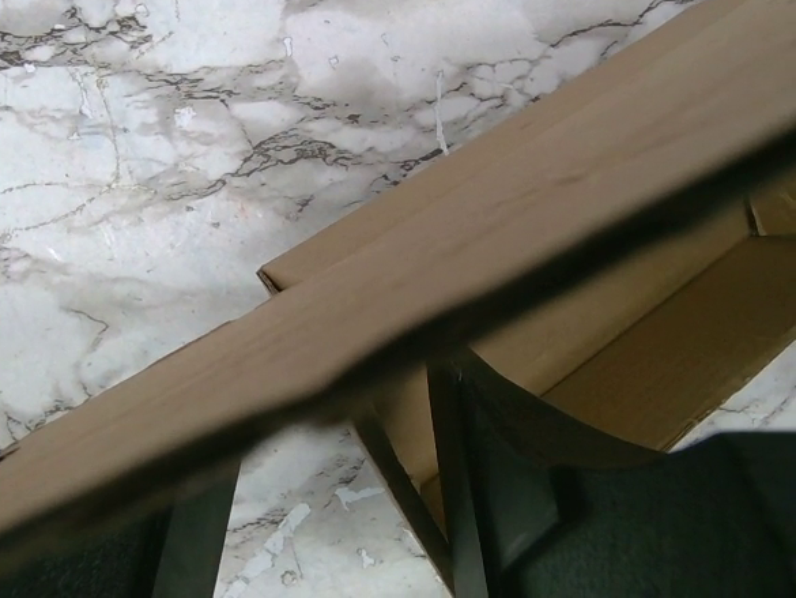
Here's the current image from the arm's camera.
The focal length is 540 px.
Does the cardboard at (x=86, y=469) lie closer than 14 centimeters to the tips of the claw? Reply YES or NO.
YES
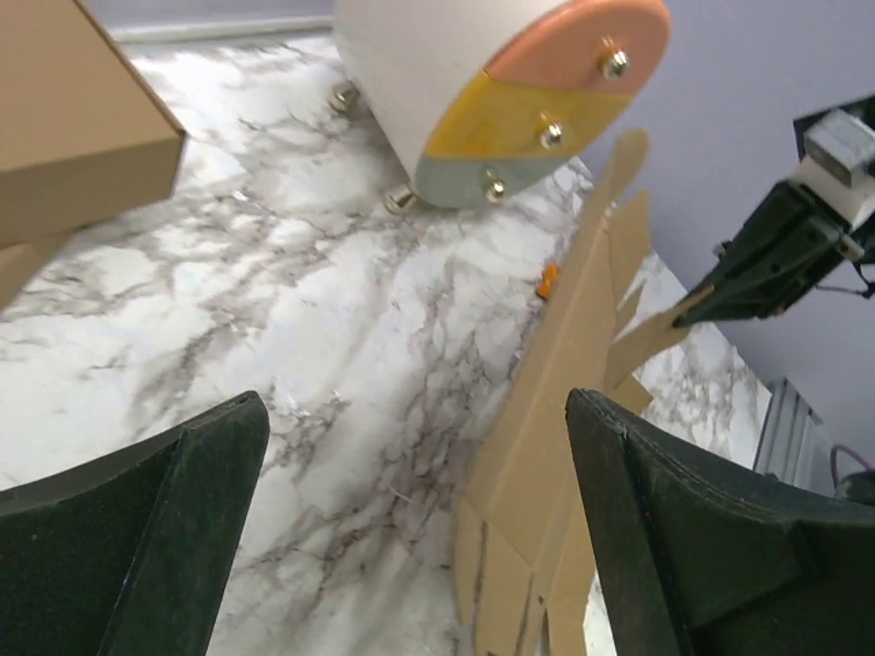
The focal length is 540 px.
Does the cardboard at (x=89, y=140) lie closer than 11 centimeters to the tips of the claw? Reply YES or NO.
NO
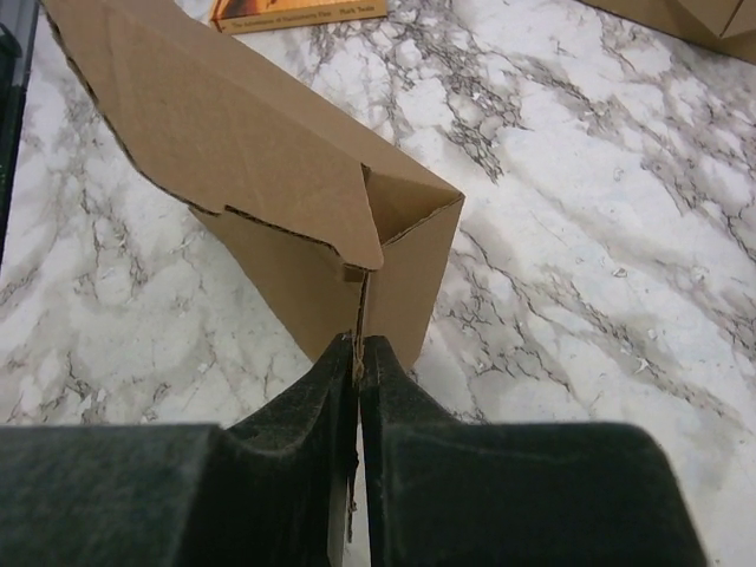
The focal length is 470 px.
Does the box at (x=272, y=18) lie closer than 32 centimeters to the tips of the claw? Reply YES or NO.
NO
